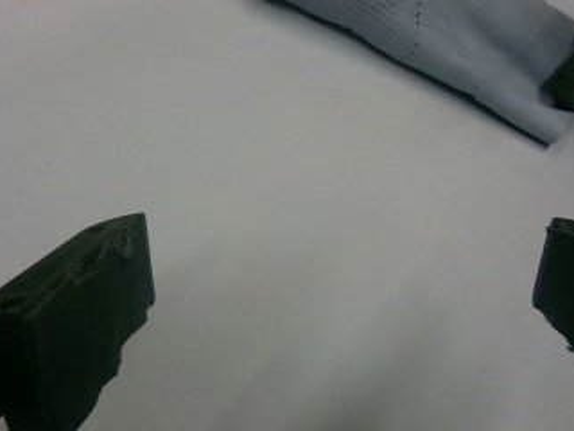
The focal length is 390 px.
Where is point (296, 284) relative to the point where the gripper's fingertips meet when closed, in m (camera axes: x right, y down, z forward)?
(-0.011, 0.021, 0.047)

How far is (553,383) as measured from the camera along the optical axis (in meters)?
0.138

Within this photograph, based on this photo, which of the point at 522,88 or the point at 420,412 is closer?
the point at 420,412

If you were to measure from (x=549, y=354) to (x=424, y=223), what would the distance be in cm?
7.3

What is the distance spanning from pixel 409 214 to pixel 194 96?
0.466ft

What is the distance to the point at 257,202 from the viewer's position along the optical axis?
0.610 feet

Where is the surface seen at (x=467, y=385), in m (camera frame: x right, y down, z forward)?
(0.065, 0.061, 0.137)

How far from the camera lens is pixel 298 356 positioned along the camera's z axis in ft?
0.463

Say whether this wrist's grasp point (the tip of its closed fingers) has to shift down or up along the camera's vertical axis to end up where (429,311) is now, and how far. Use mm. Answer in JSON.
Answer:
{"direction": "down", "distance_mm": 31}

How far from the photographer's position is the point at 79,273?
0.067 metres

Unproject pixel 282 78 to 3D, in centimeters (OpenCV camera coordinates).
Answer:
(-0.3, -8.8, 25.0)

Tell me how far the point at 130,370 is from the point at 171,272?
4.0 cm

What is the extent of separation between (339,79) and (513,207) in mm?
132

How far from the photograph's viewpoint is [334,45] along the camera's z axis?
0.280 metres

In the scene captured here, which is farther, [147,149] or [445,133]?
[445,133]

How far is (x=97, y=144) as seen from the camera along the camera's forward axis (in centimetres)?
20.4

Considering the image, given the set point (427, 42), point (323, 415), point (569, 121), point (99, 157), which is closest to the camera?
point (323, 415)

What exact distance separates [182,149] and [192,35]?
11.9 centimetres

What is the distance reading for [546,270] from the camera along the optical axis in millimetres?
80

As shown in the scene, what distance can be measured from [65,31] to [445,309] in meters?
0.293

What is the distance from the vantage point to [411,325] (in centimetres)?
15.0

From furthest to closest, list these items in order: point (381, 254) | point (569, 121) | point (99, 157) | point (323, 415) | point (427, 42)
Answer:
point (427, 42) → point (569, 121) → point (99, 157) → point (381, 254) → point (323, 415)

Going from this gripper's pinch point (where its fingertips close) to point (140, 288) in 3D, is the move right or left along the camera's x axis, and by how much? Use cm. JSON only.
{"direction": "left", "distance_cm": 4.7}

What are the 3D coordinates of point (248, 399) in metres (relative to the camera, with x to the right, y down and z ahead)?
(-0.013, 0.062, 0.132)

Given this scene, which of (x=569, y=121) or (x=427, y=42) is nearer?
(x=569, y=121)

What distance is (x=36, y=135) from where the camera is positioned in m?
0.206

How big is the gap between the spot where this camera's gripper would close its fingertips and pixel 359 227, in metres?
0.069
